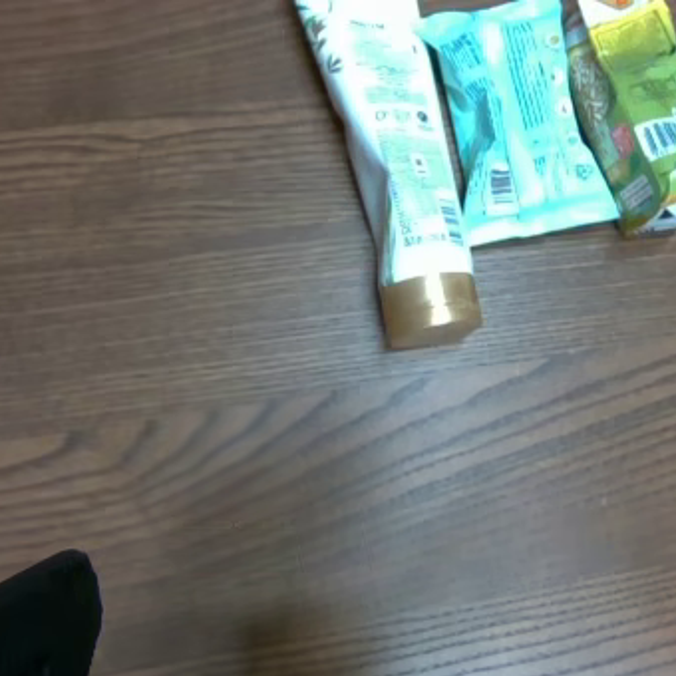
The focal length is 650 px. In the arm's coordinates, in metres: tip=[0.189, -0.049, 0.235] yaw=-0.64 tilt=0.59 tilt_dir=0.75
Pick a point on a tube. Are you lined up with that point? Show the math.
Tube: at (444, 305)
Where the gripper would land: (367, 479)
Gap right in the picture ≈ 0.033 m
Gap up in the picture ≈ 0.084 m
Picture right, in the arm's axes = (cos(yaw), sin(yaw)) = (cos(-0.64), sin(-0.64)) = (0.802, -0.597)
Picture up, in the arm's axes = (-sin(yaw), cos(yaw)) = (0.597, 0.802)
Move = gap right * picture right + gap up * picture up = 0.033 * (0.802, -0.597) + 0.084 * (0.597, 0.802) = (0.077, 0.048) m
New position = tip + move = (0.189, -0.049) + (0.077, 0.048) = (0.266, -0.001) m
Length of the move = sqrt(0.077^2 + 0.048^2) = 0.091 m
Lined up (within 0.02 m)? 0.091 >= 0.02, so no
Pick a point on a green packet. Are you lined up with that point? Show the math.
Green packet: at (643, 118)
Where the gripper would land: (367, 479)
Gap right in the picture ≈ 0.130 m
Gap up in the picture ≈ 0.180 m
Picture right, in the arm's axes = (cos(yaw), sin(yaw)) = (cos(-0.64), sin(-0.64)) = (0.802, -0.597)
Picture up, in the arm's axes = (-sin(yaw), cos(yaw)) = (0.597, 0.802)
Move = gap right * picture right + gap up * picture up = 0.130 * (0.802, -0.597) + 0.180 * (0.597, 0.802) = (0.212, 0.067) m
New position = tip + move = (0.189, -0.049) + (0.212, 0.067) = (0.401, 0.018) m
Length of the move = sqrt(0.212^2 + 0.067^2) = 0.222 m
Lined up (within 0.02 m)? 0.222 >= 0.02, so no
